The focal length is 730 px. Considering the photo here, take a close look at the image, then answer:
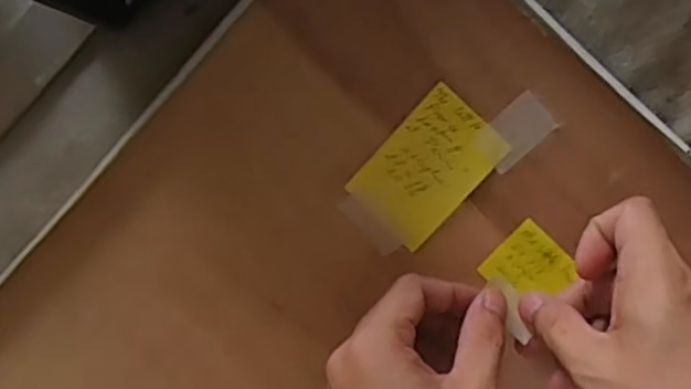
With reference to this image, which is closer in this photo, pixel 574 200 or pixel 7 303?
pixel 574 200

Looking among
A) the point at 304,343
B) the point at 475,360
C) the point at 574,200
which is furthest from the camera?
the point at 304,343

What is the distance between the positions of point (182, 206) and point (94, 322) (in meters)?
0.090

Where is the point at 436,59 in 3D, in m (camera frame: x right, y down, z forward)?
(0.047, -0.070, 0.380)

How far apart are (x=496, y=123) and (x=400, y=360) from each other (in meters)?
0.134

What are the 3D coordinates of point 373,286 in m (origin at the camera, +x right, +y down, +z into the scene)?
(0.015, 0.050, 0.395)

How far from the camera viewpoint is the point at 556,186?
376mm

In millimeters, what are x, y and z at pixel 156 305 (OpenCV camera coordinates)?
(-110, 65, 425)

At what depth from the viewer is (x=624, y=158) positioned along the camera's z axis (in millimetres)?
366

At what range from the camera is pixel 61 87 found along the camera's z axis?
41.3cm

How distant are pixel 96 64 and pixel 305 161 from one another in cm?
13.3

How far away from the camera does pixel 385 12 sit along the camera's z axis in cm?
38.1

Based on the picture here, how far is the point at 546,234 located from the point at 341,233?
0.108 meters

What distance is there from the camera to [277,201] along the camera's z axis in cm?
40.1

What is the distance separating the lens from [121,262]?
16.56 inches

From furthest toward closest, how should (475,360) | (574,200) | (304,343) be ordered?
(304,343) > (574,200) > (475,360)

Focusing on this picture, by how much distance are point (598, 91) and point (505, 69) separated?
4.8 cm

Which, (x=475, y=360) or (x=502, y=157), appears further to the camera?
(x=502, y=157)

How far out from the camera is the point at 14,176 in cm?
42.3

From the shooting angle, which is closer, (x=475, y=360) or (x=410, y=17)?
(x=475, y=360)

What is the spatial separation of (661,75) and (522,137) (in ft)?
0.246

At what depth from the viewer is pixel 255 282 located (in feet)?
1.348

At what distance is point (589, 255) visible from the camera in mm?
343
